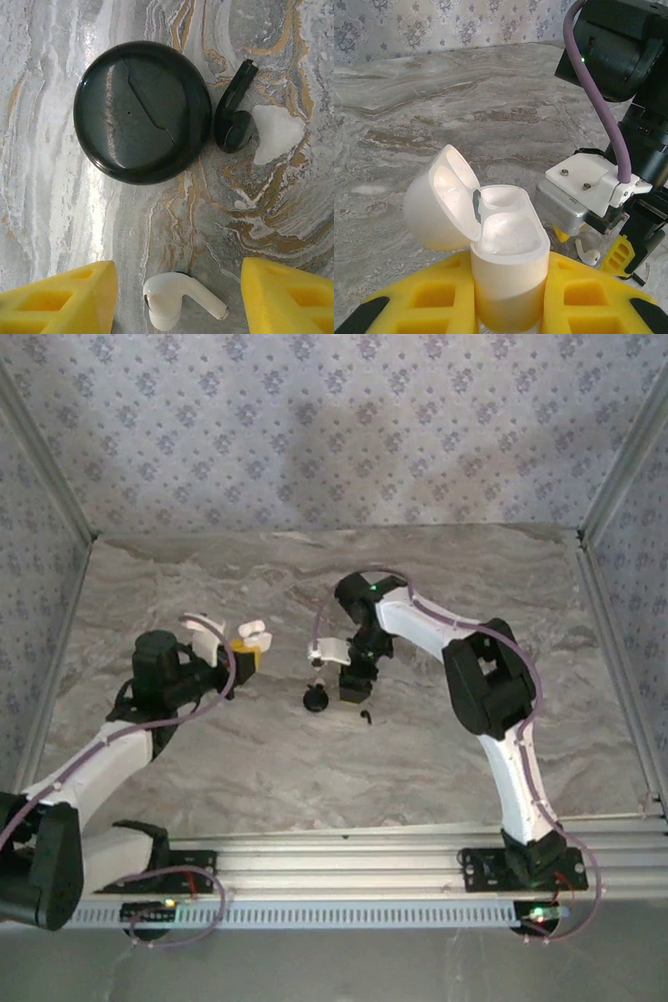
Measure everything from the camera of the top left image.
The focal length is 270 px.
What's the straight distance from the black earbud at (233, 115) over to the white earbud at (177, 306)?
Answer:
roughly 8 centimeters
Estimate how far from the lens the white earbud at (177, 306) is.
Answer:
11 centimeters, roughly.
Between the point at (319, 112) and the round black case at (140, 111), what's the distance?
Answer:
Around 6 centimeters.
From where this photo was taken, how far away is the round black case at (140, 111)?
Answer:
Looks like 9 centimeters.
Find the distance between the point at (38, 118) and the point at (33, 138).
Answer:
Roughly 1 centimeter.
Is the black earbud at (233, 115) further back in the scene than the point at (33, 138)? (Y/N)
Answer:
N
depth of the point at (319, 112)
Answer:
Its depth is about 9 centimeters.
